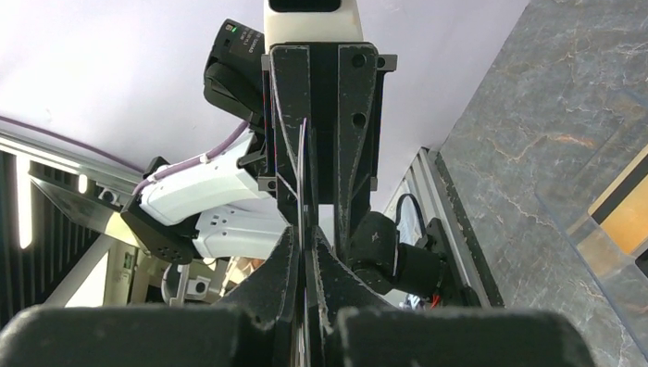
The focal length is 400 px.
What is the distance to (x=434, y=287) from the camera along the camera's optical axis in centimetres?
51.4

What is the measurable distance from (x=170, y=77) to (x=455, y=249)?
57.0 centimetres

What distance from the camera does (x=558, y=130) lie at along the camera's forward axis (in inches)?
16.59

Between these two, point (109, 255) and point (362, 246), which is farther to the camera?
point (109, 255)

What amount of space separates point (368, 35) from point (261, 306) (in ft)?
2.167

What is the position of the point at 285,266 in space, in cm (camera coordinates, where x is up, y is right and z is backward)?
(-2.1, -1.0, -10.0)

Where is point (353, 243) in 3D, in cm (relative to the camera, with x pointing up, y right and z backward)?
(-7.2, 3.5, -48.6)

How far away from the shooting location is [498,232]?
46.1 cm

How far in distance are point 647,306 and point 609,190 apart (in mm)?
88

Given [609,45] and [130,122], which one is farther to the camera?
[130,122]

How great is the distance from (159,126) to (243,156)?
0.477m

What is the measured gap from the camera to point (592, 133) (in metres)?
0.374

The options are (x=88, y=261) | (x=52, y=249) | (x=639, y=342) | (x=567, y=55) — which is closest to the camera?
(x=639, y=342)

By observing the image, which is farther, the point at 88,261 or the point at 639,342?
the point at 88,261

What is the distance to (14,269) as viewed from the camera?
3.290m

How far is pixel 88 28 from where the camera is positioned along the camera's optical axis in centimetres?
68.8

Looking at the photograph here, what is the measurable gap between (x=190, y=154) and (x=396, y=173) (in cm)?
42.5

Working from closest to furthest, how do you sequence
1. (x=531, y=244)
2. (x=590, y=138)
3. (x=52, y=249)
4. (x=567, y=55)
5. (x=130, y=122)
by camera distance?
(x=590, y=138), (x=531, y=244), (x=567, y=55), (x=130, y=122), (x=52, y=249)

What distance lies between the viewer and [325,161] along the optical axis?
216 millimetres

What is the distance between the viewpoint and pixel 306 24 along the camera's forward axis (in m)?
0.235

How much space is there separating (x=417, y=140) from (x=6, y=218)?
11.351ft

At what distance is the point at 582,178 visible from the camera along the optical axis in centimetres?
36.9

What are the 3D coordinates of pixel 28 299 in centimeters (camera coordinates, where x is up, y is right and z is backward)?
(-112.6, -286.6, -370.8)
